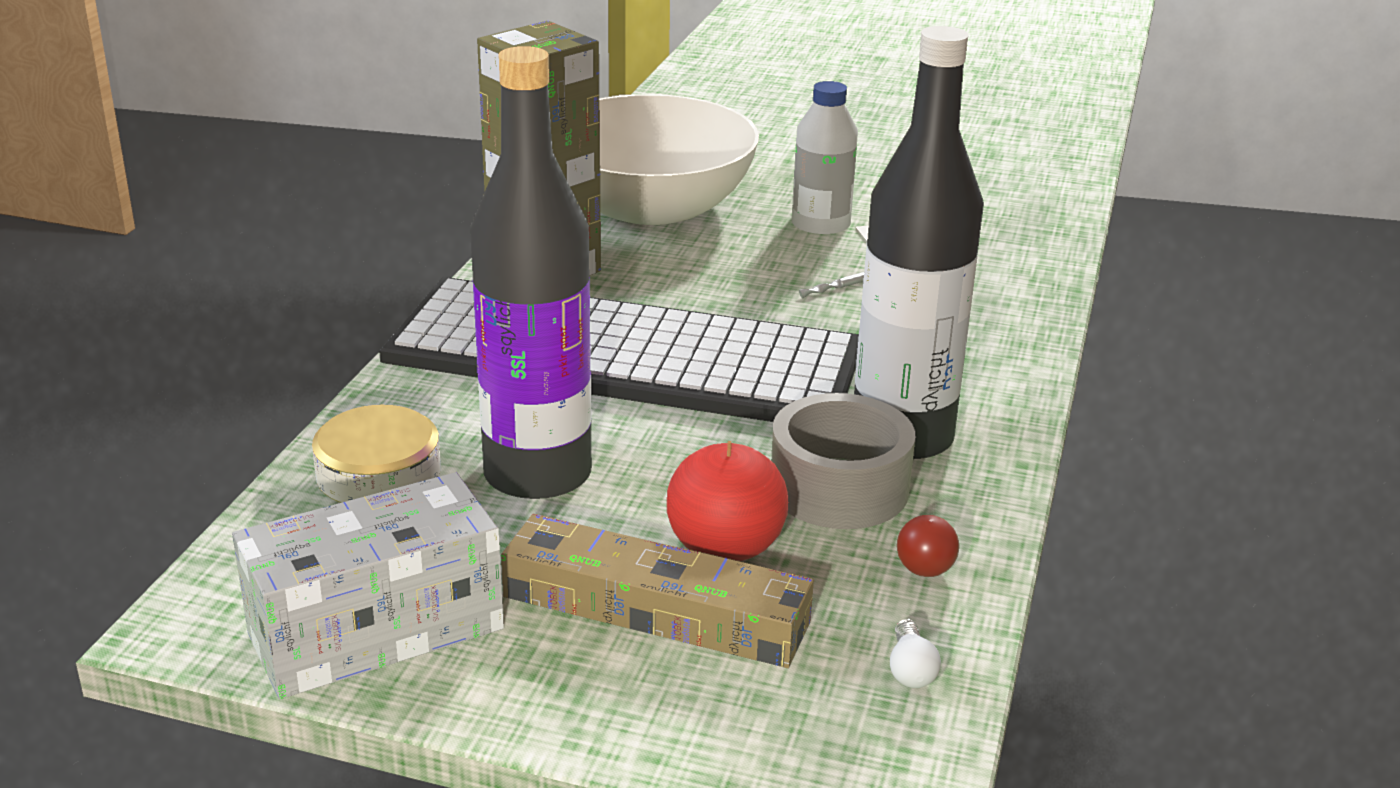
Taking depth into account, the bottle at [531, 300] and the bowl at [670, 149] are 577 millimetres apart.
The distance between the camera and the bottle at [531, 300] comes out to 1016 millimetres.
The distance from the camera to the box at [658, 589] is 957 millimetres.
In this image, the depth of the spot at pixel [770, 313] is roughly 1331 millimetres.
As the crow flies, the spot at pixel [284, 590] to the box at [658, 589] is 217 millimetres.
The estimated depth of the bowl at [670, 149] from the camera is 1559 millimetres.
